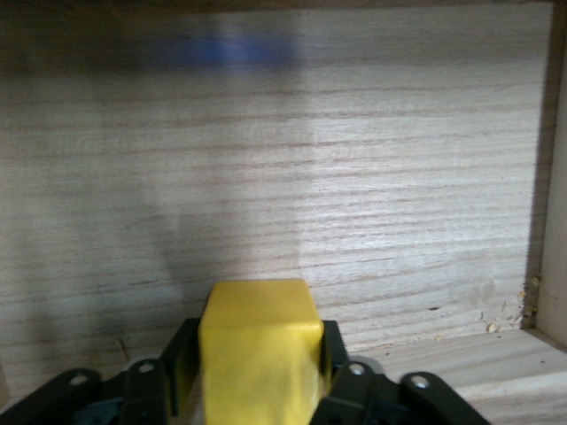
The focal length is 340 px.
Q: How far is the yellow block seen at (x=258, y=349) from where the picture was taken?
A: 13.3 cm
B: 26.9 cm
A: A
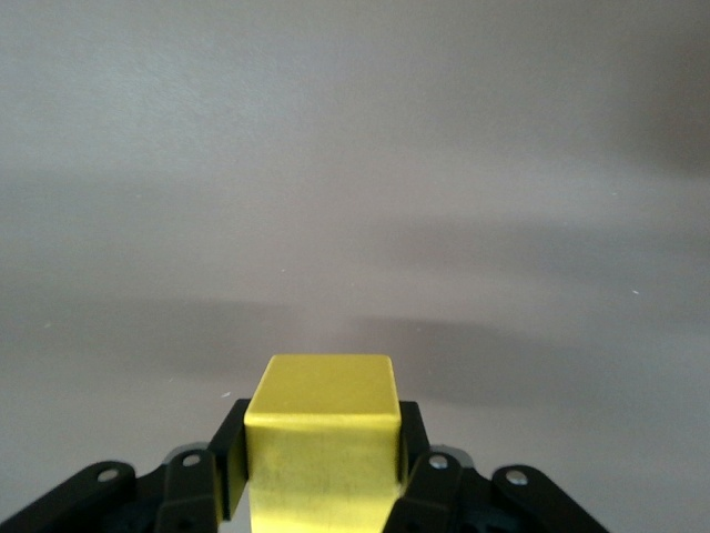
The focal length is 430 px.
Q: How far is the point at (x=540, y=93) from where the picture was taken?
A: 25.0 cm
B: 41.1 cm
C: 15.2 cm
D: 9.3 cm
A: A
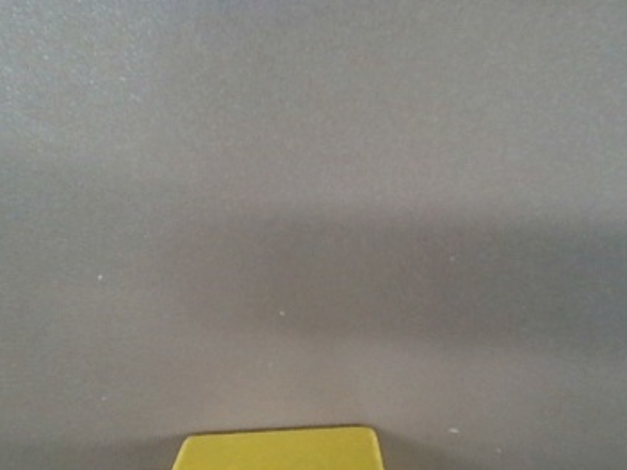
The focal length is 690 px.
Q: How far is the point at (x=132, y=237) from where the picture was taken?
A: 16.8 cm
B: 10.4 cm
C: 6.4 cm
A: A
